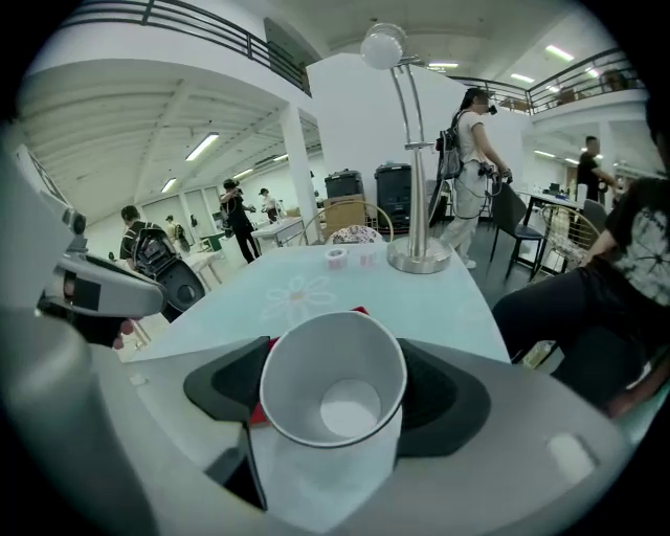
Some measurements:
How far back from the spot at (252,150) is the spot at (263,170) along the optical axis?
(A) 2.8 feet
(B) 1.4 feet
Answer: (A)
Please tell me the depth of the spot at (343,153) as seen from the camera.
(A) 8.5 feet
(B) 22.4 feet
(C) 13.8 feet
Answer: (A)
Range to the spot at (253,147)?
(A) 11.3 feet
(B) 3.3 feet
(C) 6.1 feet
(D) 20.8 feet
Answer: (A)
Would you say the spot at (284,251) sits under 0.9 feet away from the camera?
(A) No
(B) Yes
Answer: (A)
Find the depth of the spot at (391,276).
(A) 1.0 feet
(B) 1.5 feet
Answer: (A)
